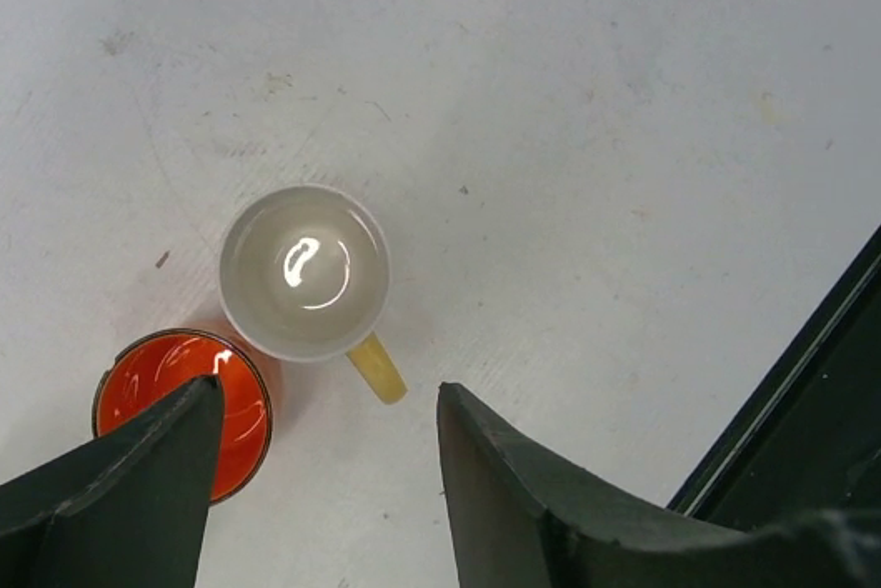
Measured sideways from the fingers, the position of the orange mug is 9.0 centimeters left.
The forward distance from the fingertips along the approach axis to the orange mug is 11.2 centimeters.
